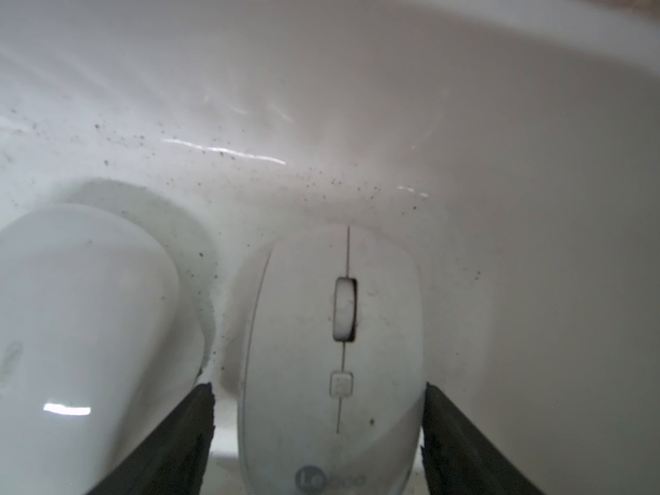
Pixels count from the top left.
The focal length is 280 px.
Camera-to-spot at pixel (444, 474) range? Report lengths in centimeters.
About 8 cm.
is the spot at pixel (268, 170) further away than 5.1 cm from cam
Yes
Range to the spot at pixel (372, 474)? Report lengths in centimeters.
Roughly 8 cm.
What's the z-distance of the spot at pixel (90, 436) from the camera? Report lengths in centimeters.
Roughly 8 cm.
What distance is the spot at pixel (124, 453) from the camera at? Report lengths in centimeters.
Close to 9 cm.
the depth at the spot at pixel (24, 119)? Report lengths in centimeters.
8 cm.
